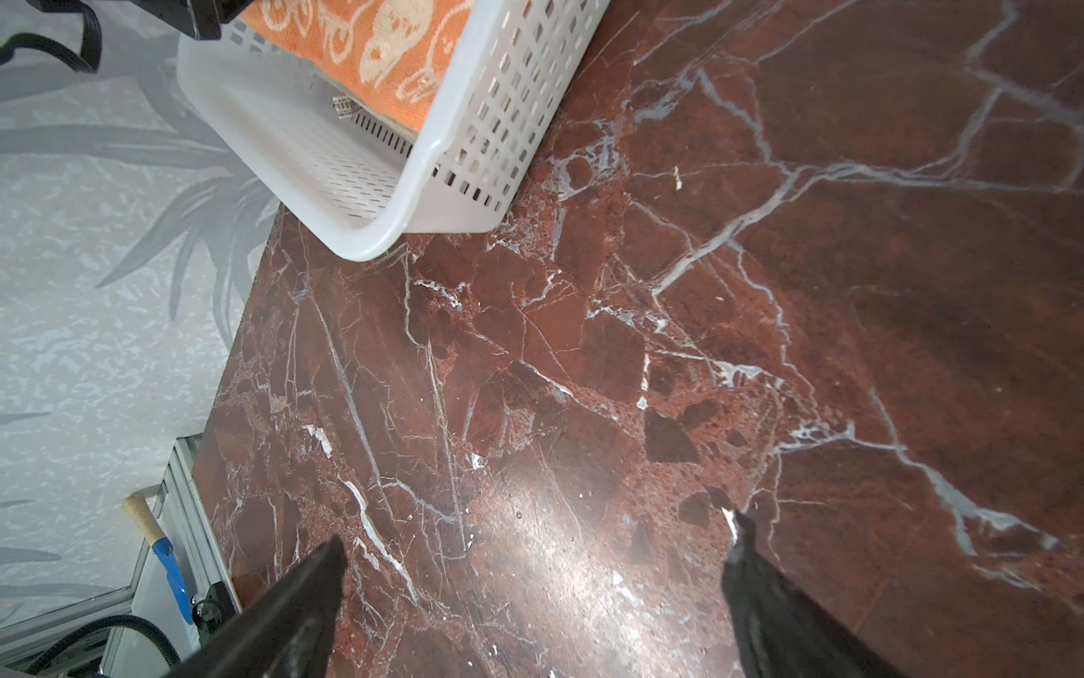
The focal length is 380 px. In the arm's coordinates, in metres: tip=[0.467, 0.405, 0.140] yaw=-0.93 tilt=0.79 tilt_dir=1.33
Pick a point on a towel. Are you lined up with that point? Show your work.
Towel: pixel (381, 46)
Spot straight below the gripper: (654, 468)
Offset right in the image ≈ -0.148 m
Offset up in the image ≈ 0.249 m
Image right, in the arm's axes = (cos(yaw), sin(yaw)) = (cos(-0.93), sin(-0.93)) = (0.598, -0.802)
Image up, in the arm's axes = (-sin(yaw), cos(yaw)) = (0.802, 0.598)
Move = offset right × image right + offset up × image up = -0.148 × (0.598, -0.802) + 0.249 × (0.802, 0.598) = (0.111, 0.268) m
Target = tip + move = (0.467, 0.405) + (0.111, 0.268) = (0.578, 0.673) m
Distance to move = √(0.111² + 0.268²) = 0.290 m
Lined up (within 0.02 m)? 0.290 ≥ 0.02, so no
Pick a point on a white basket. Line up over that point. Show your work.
White basket: pixel (367, 187)
Spot straight below the gripper: (654, 468)
Offset right in the image ≈ -0.157 m
Offset up in the image ≈ 0.159 m
Image right, in the arm's axes = (cos(yaw), sin(yaw)) = (cos(-0.93), sin(-0.93)) = (0.598, -0.802)
Image up, in the arm's axes = (-sin(yaw), cos(yaw)) = (0.802, 0.598)
Move = offset right × image right + offset up × image up = -0.157 × (0.598, -0.802) + 0.159 × (0.802, 0.598) = (0.034, 0.221) m
Target = tip + move = (0.467, 0.405) + (0.034, 0.221) = (0.501, 0.626) m
Distance to move = √(0.034² + 0.221²) = 0.224 m
Lined up before the move (within 0.02 m)? 0.224 ≥ 0.02, so no
